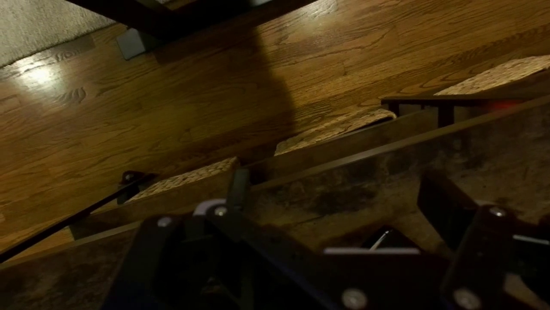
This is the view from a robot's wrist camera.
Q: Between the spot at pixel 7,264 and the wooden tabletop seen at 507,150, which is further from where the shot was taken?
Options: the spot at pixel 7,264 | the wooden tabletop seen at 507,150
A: the spot at pixel 7,264
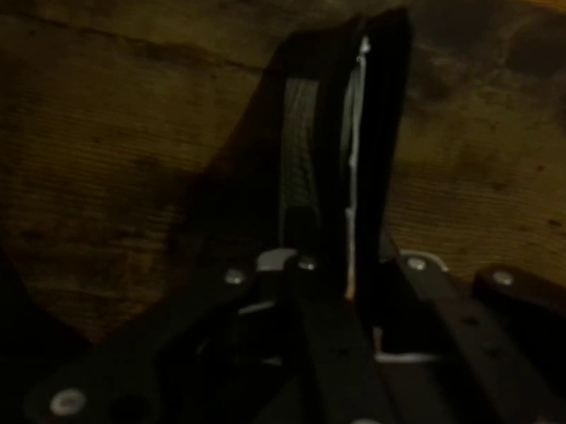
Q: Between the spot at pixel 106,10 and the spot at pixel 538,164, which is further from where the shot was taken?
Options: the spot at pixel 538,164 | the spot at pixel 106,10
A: the spot at pixel 538,164
